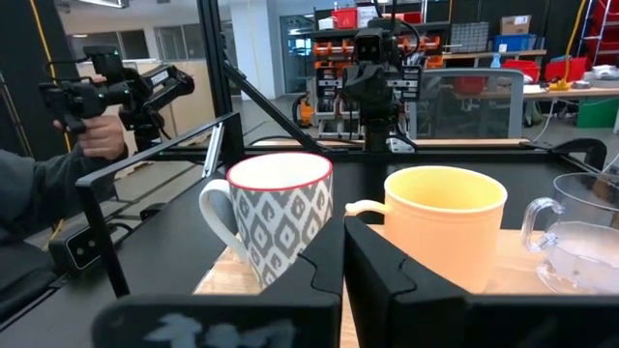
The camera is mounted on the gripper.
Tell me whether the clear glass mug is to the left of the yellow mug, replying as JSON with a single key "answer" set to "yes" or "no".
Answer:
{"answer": "no"}
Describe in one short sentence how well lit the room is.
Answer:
The room is brightly and fairly evenly lit.
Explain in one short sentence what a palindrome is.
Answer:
A palindrome is a word or phrase that reads the same forwards and backwards, such as "level".
The surface at (527,109) vs the hand-held controller @ (75,100): is the first one nearer the camera?
Answer:
no
How much extra depth does the surface at (56,300) have over the white mug @ (276,217)?
Answer:
11.0 cm
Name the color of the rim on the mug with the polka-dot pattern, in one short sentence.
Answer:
The patterned mug has gray diamond-like shapes rather than polka dots, and its rim is red.
